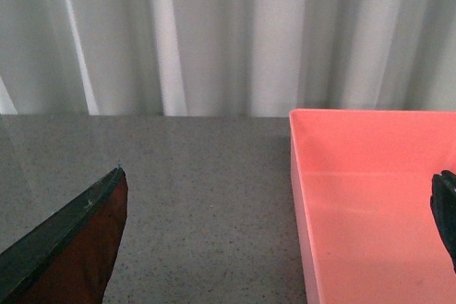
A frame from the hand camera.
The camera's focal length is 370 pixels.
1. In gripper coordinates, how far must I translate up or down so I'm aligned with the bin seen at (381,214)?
down 29.5 cm
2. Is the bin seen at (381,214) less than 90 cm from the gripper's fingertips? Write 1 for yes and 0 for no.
1
